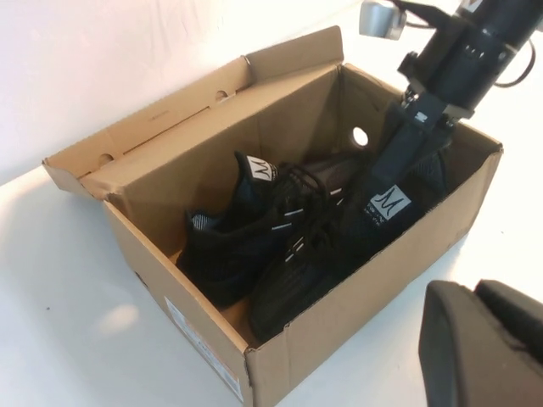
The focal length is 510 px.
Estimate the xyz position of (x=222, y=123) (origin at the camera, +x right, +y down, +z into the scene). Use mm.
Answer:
(-50, -102, 571)

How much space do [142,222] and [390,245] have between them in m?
0.25

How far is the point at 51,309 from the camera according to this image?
1.814 ft

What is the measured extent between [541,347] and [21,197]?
27.30 inches

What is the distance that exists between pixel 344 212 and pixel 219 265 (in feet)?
0.44

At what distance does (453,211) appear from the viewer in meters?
0.50

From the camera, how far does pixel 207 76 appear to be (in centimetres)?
76.9

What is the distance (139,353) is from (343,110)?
0.38 meters

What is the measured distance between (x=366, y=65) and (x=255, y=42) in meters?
0.19

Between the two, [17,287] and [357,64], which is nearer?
[17,287]

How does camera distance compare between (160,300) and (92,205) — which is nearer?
(160,300)

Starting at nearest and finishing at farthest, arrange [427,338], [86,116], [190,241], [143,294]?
[427,338] → [190,241] → [143,294] → [86,116]

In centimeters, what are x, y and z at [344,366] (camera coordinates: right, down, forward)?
(7.2, 14.5, 49.2)

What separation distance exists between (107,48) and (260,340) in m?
0.46

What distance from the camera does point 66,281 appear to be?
0.58 metres

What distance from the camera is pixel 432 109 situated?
0.39 metres

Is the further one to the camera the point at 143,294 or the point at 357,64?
the point at 357,64

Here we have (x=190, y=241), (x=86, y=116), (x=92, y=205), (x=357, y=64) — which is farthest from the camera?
(x=357, y=64)

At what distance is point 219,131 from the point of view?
0.54 meters

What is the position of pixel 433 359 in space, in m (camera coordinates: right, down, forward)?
(0.034, 0.029, 0.105)

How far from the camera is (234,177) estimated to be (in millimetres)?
589

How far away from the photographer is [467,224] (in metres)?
0.57

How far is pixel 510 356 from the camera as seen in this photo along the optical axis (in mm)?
82
